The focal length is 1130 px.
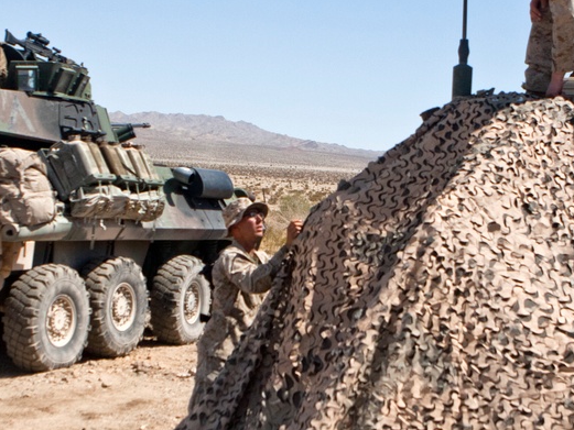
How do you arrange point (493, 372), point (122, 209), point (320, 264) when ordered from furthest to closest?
point (122, 209)
point (320, 264)
point (493, 372)

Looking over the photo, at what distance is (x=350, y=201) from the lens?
431 centimetres

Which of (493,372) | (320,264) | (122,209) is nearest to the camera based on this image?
(493,372)

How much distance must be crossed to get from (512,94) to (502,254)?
98 centimetres

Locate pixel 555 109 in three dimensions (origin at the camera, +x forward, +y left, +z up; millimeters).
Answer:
(4356, -1040, 409)

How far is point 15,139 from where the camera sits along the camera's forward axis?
10.7 m

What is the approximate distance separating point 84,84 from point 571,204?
8.28 m

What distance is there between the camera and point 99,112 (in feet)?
38.7

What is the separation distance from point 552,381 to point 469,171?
85cm

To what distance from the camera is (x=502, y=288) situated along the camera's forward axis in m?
3.74

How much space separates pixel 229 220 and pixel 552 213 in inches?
71.3

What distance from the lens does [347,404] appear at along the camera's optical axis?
11.8 ft

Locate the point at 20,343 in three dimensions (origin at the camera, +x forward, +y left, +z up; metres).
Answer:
(9.14, 2.13, -1.03)

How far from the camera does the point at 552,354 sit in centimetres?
365

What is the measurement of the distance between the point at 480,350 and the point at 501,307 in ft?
0.56

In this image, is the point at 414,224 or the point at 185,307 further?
the point at 185,307

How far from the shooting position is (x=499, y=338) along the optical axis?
12.0ft

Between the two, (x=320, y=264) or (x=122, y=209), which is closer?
(x=320, y=264)

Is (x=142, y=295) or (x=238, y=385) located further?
(x=142, y=295)

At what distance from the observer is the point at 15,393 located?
874cm

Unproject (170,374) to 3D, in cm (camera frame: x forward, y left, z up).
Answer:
(962, 98, -135)

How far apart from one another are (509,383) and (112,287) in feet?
22.9

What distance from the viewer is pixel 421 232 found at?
387cm
